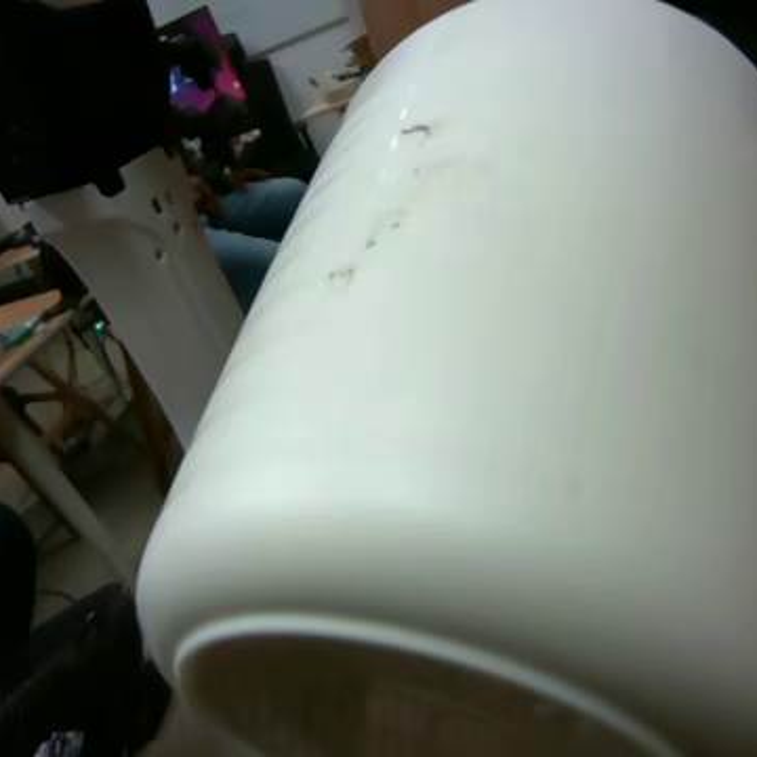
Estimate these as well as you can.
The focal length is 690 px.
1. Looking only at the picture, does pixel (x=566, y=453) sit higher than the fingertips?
Yes.
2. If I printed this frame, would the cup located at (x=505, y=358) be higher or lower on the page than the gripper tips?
Higher.
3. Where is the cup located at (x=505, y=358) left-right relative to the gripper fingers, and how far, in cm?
Right 0.9 cm.
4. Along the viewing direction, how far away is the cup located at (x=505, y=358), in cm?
About 5.1 cm.
